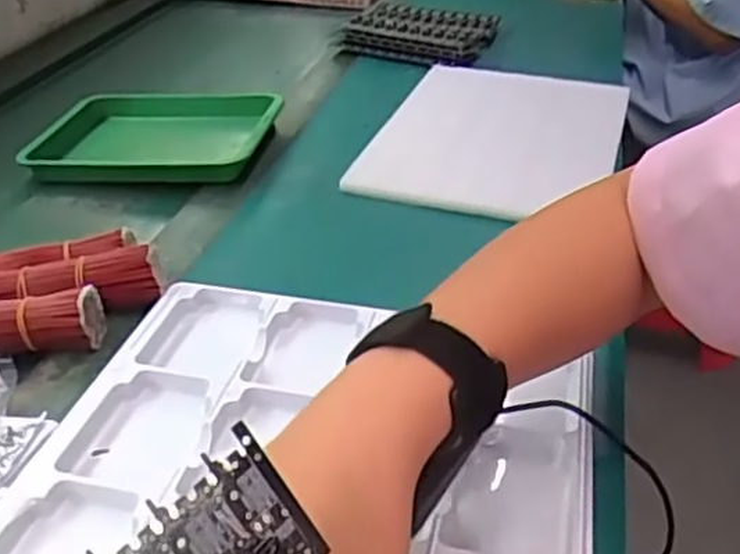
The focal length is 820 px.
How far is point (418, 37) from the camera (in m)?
1.009
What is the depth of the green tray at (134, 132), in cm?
79.1
